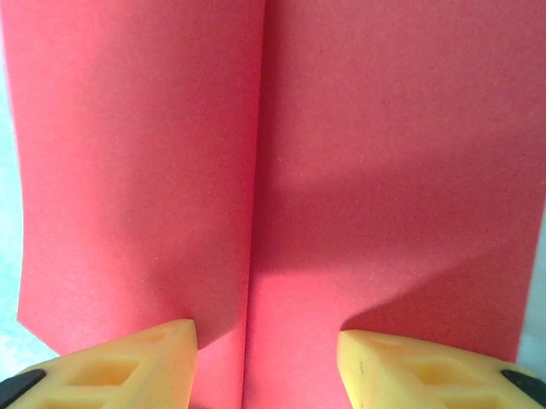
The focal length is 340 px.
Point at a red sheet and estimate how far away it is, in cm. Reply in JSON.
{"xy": [403, 148], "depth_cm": 6.1}
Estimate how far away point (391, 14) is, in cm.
5.5
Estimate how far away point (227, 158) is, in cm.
7.5
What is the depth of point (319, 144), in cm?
6.8
